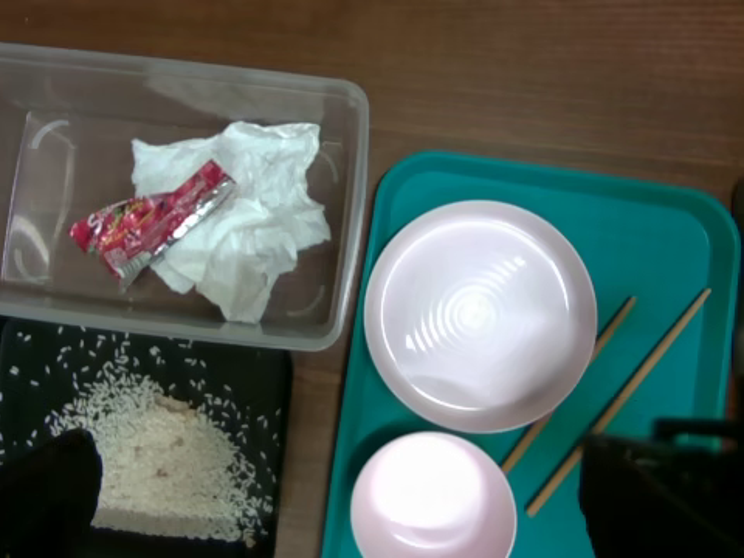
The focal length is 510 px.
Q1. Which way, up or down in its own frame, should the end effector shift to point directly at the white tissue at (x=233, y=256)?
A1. Down

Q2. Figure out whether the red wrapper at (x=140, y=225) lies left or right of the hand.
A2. Left

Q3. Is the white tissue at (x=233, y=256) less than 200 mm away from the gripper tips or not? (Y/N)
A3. N

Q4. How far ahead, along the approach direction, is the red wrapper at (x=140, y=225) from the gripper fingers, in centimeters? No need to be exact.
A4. 31 cm

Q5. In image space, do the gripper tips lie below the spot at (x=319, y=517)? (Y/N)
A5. N

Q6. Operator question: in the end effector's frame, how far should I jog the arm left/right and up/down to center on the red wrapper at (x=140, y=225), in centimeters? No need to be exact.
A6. Left by 16 cm, then down by 7 cm

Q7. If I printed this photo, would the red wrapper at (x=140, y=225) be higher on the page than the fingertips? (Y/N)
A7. Y

